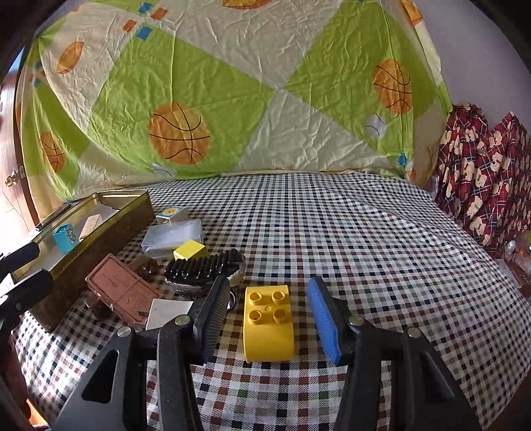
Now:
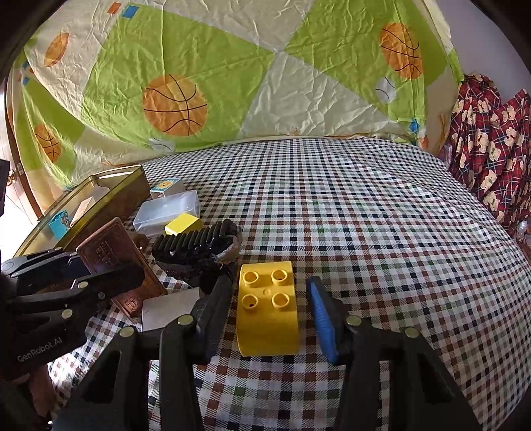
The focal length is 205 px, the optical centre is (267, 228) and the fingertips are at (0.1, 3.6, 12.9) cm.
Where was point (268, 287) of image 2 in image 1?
[269, 305]
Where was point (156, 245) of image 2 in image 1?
[169, 268]
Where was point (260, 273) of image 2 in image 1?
[262, 294]
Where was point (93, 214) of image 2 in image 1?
[100, 233]
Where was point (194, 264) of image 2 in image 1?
[203, 286]
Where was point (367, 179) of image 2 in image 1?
[355, 213]
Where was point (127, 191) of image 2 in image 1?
[133, 214]
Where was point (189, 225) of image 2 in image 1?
[196, 251]
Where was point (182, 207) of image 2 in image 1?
[188, 234]
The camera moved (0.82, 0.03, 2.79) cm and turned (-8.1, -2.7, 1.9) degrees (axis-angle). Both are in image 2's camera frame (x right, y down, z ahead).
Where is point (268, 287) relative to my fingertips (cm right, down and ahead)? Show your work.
In image 1: (269, 305)
Lens distortion: too large to triangulate
Estimated depth ≈ 10.5 cm
Right of the camera = (x − centre x) × depth / focal length = (268 − 267) × 10.5 / 205 = 0.1 cm
Down from the camera = (y − centre y) × depth / focal length = (287 − 228) × 10.5 / 205 = 3.0 cm
Offset = (right, down, depth) − fingertips = (0.1, 3.0, 10.5) − (0.1, 3.6, 12.9) = (0.0, -0.6, -2.4) cm
Is that point where the fingertips would close? maybe
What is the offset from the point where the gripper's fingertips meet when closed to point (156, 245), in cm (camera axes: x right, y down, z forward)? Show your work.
In image 1: (169, 268)
Lens distortion: large, but it mostly cancels out here
Corrected for the turn = (169, 268) rotated by (8.1, 2.7, -1.9) degrees = (183, 241)
Parallax in x = 183 − 156 = 27 px
Pixels from centre = 183 − 267 = -84 px
Depth = (focal length × move right − pixels from centre × move ahead) / parallax = (205 × 0.82 − (-84) × 2.79) / 27 = (168.1 − (-234.36)) / 27 = 402.46 / 27 = 14.9 cm
Right of the camera ≈ -9.1 cm
Down from the camera ≈ 1.4 cm
Offset = (right, down, depth) − fingertips = (-9.1, 1.4, 14.9) − (0.1, 3.6, 12.9) = (-9.2, -2.2, 2.0) cm
Is that point where the fingertips would close? no
